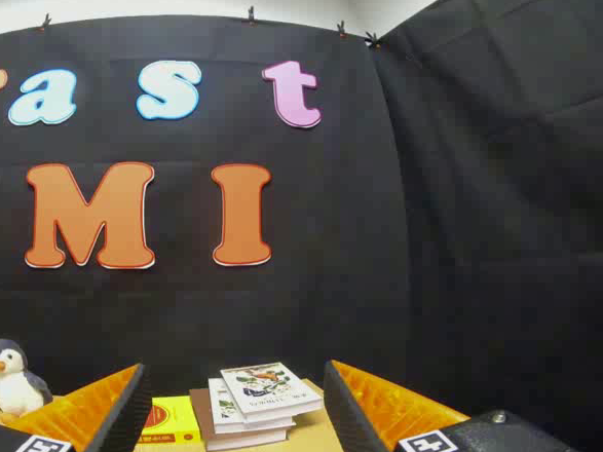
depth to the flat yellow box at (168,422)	50.7 cm.
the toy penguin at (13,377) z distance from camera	42.3 cm.
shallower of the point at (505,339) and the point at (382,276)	The point at (505,339).
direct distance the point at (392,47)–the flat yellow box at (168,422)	145.8 cm.
